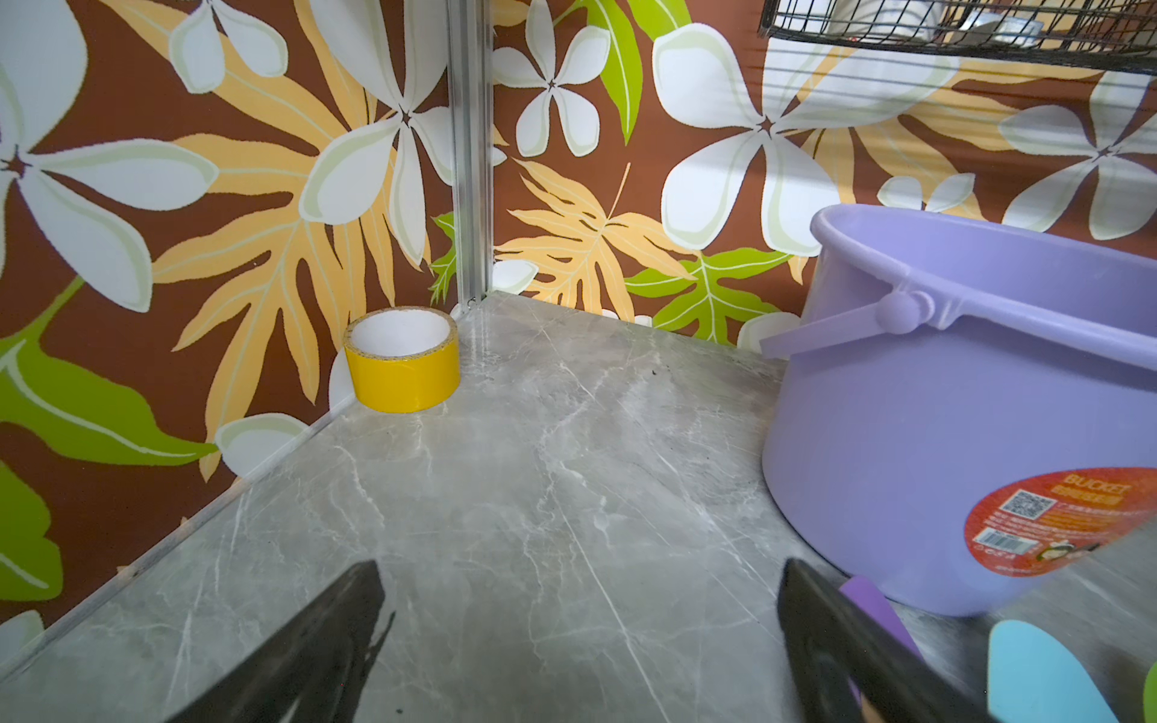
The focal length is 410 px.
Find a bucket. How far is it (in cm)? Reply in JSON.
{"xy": [962, 447], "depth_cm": 17.9}
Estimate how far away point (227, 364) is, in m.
0.28
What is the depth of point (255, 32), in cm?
25.0
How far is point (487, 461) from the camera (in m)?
0.30
